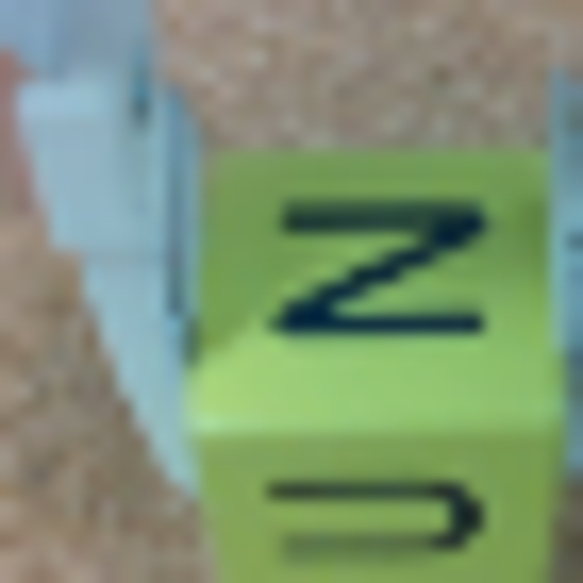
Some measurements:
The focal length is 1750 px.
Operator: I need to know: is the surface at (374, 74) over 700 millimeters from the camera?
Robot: nope
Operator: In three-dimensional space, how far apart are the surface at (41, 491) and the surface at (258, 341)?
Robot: 87 millimeters
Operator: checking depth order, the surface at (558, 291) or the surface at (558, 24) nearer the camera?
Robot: the surface at (558, 291)
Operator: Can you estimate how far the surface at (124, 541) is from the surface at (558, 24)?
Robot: 112 millimeters
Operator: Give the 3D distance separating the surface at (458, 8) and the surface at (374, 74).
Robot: 19 millimeters
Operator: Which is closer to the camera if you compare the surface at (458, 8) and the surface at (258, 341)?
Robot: the surface at (258, 341)
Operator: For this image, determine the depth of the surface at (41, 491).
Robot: 252 millimeters
